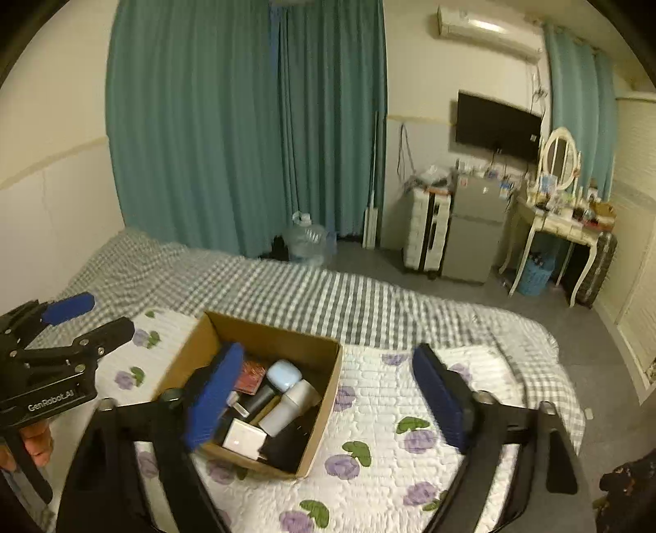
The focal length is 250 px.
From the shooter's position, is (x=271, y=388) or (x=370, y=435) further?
(x=271, y=388)

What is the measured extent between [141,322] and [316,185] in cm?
202.5

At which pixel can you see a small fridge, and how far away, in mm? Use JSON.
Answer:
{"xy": [475, 229], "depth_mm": 1533}

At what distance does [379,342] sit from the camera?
432 mm

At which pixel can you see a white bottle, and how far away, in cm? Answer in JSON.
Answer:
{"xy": [290, 406], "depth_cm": 31.9}

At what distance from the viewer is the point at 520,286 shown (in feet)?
5.051

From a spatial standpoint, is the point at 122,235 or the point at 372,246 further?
the point at 372,246

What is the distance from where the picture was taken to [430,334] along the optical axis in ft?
1.457

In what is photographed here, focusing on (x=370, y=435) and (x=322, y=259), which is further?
(x=322, y=259)

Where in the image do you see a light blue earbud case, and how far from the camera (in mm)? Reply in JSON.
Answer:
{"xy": [284, 375], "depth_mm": 363}

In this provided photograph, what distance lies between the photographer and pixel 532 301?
1.488 meters

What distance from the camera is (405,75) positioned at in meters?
1.453

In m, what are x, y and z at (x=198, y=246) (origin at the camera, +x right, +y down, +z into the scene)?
(-0.797, -0.182, 1.408)

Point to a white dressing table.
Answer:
(557, 222)

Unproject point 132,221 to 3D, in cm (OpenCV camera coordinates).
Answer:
(-91.5, -25.5, 90.1)

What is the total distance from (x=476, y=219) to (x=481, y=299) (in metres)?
0.566

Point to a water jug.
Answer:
(306,242)

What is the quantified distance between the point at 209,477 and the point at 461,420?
0.368m

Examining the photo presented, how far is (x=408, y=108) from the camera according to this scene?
62.91 inches

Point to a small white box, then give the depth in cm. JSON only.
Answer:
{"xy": [242, 440], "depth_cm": 27.8}

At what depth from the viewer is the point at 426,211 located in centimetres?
156.4

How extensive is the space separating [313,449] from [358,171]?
214.5cm

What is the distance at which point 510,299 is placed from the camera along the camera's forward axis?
1537mm
